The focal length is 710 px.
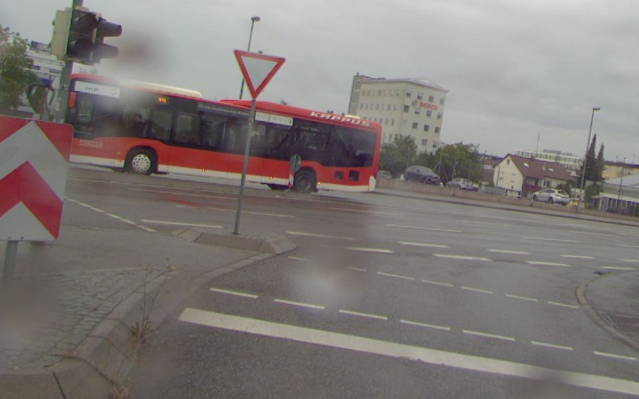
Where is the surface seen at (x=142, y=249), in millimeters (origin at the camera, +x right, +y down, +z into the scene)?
(-2281, 620, 10166)

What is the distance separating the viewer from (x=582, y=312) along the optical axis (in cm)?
1062

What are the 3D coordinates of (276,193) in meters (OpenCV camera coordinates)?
(-1.38, -0.20, 24.88)

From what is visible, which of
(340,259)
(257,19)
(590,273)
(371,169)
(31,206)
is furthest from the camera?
(257,19)

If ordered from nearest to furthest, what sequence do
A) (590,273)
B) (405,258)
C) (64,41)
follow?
(64,41) → (405,258) → (590,273)

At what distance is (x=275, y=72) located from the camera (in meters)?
11.9

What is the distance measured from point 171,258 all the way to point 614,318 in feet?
21.1

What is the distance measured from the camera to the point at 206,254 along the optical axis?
10.4 metres

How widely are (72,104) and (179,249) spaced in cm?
1450

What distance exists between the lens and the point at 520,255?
60.1 ft

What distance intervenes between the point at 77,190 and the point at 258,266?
5.32 meters

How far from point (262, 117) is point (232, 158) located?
1.81 m

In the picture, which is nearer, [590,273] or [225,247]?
[225,247]

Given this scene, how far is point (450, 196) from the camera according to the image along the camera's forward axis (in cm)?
4720

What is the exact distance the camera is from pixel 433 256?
15.1 meters

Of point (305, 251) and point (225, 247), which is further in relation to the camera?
point (305, 251)

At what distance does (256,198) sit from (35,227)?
714 inches

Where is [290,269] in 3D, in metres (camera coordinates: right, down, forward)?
(-0.37, 0.93, 10.29)

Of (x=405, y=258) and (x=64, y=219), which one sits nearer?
(x=64, y=219)

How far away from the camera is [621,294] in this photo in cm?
1300

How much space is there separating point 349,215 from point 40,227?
57.0ft

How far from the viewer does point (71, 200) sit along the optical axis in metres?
5.03

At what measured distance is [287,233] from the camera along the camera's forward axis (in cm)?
1489
